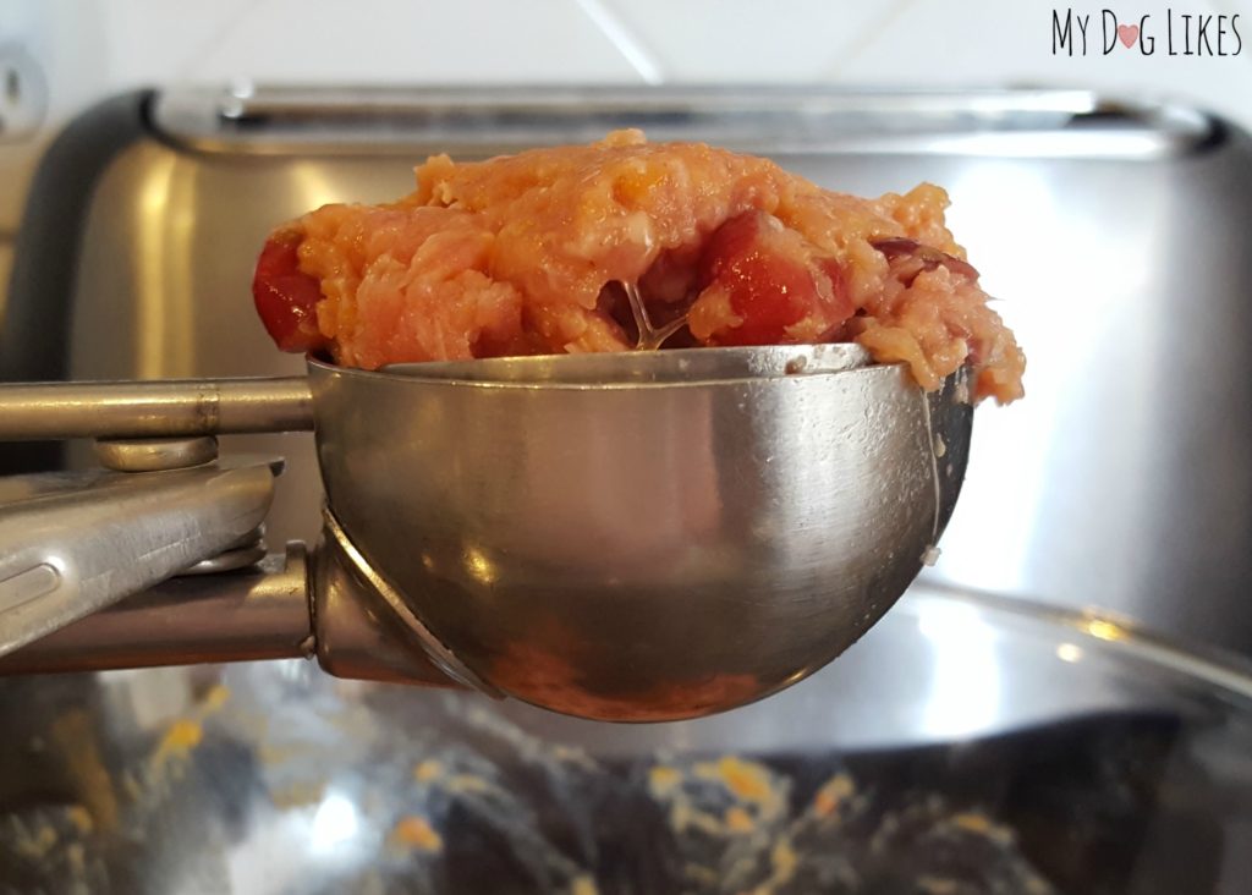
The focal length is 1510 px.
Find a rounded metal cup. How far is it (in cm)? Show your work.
Location: (644, 511)
Edges: (329, 506), (950, 511)
Span in pixels = √((950 - 329)² + (511 - 506)²) = 621 px
True span ≈ 5.0 cm
Distance = focal length · true span / span in pixels = 1510 · 5.0 / 621 = 12.2 cm
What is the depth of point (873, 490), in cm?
12.5
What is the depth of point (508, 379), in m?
0.118
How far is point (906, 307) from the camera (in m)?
0.128
